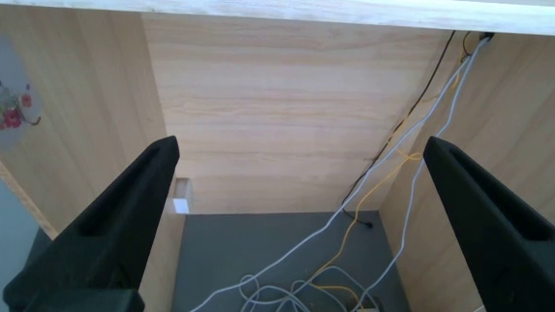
1. Estimate the real-world distance between point x=314, y=287 and point x=416, y=227. Roughly is fine.
36cm
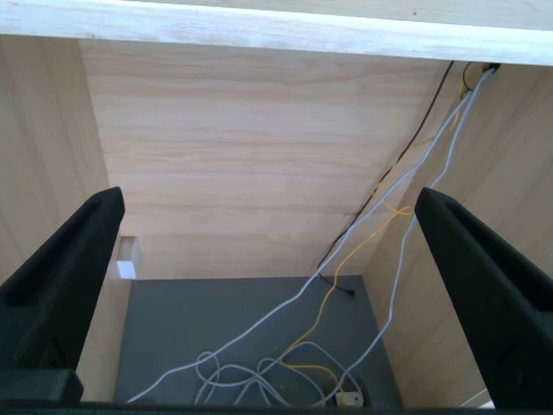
2. Estimate the real-world distance between point x=372, y=308 and point x=524, y=216. Roughly is fine.
57cm
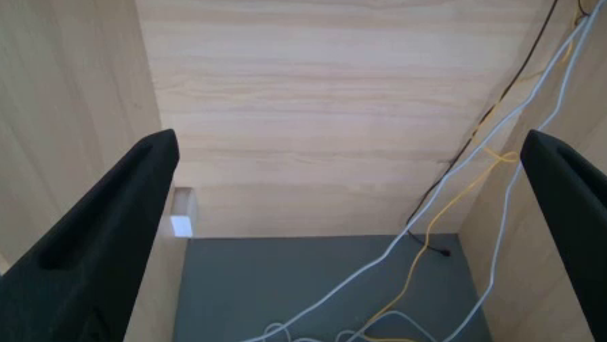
3. Estimate the real-world distance between point x=369, y=310 and point x=218, y=268. Roughly is fine.
37cm
